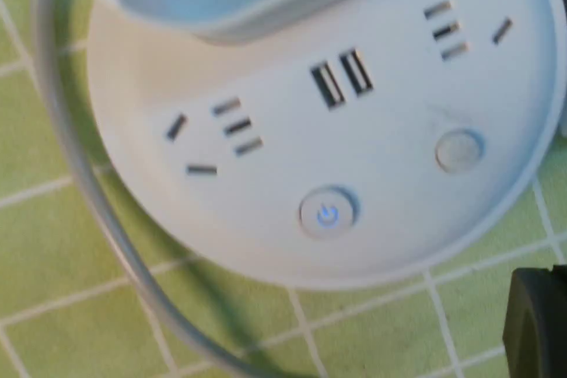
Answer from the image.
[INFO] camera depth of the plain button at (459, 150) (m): 0.163
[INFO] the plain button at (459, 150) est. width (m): 0.015
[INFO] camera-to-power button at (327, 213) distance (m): 0.163
